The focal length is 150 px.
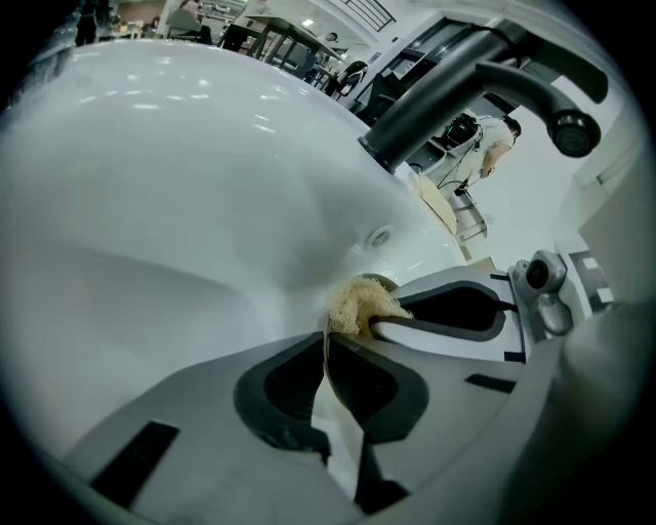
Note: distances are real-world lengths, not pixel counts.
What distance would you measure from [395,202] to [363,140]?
0.194ft

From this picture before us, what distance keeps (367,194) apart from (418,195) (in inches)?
5.31

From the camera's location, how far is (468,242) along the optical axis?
1.567 meters

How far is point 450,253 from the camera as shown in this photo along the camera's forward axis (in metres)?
0.221

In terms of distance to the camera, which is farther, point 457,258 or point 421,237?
point 457,258

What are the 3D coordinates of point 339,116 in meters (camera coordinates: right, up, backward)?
(0.012, 0.117, -0.101)

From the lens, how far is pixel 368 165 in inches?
4.13

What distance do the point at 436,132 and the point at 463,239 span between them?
2094mm

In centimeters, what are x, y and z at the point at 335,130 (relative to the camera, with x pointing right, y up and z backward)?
(0.7, 9.3, -9.4)

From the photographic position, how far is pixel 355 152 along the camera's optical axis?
0.101m

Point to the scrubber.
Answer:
[359,303]

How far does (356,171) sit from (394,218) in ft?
0.193

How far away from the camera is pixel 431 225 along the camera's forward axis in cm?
17.9

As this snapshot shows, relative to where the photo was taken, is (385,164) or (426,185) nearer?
(385,164)

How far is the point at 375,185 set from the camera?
108 mm

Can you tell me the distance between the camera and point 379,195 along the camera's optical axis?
0.113 metres

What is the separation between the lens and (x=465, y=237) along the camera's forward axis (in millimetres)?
1447

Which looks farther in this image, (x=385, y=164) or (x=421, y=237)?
(x=421, y=237)
